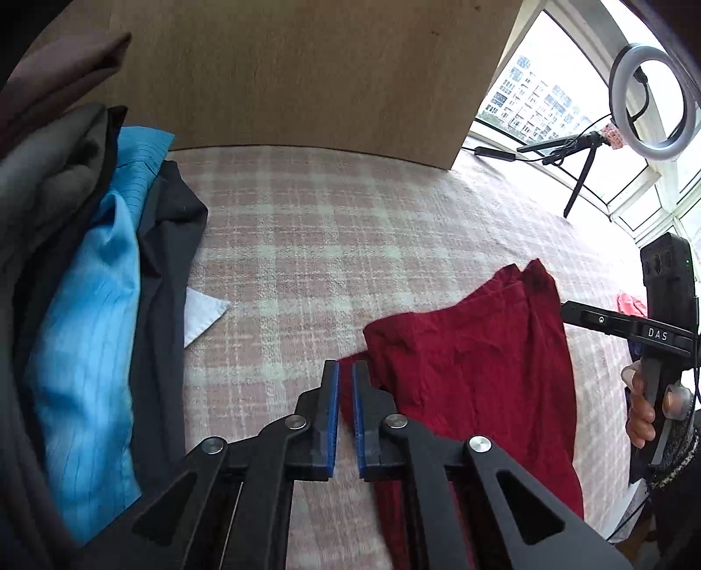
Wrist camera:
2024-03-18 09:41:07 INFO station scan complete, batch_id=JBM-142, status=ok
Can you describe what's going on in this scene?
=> A black gripper with two jaws is reaching over a checked surface where a dark red cloth lies. Folded fabrics in blue and dark colours are stacked on the left, with a wooden panel behind. On the right, a hand holds another black device near a ring light and some large windows.
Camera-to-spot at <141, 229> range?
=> 111 millimetres.
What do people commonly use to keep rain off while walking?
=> An umbrella
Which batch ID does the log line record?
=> JBM-142
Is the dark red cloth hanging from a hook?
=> No, it is lying on the checked surface.
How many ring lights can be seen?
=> There is one ring light.
